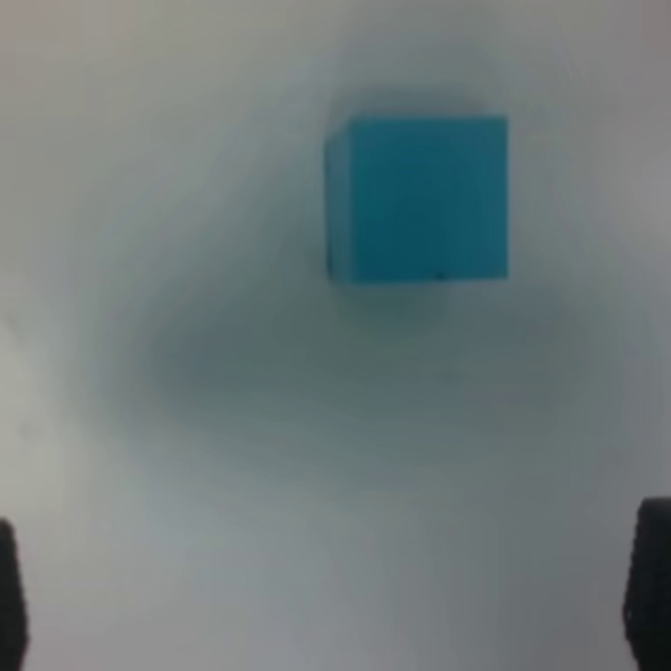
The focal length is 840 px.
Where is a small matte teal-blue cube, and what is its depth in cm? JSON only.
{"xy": [417, 188], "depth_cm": 19.6}
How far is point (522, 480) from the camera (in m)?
0.229
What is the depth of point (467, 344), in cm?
22.6
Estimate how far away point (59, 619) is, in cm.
22.1
